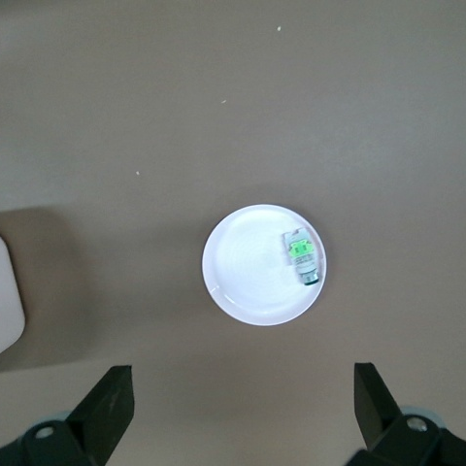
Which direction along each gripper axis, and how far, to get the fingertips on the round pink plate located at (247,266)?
0.7 inches to the left / 1.4 inches down / 16.0 inches forward.
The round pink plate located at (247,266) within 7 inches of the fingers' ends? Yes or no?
No.
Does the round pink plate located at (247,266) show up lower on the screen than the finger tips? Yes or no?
No.
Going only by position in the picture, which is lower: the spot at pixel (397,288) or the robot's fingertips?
The robot's fingertips.
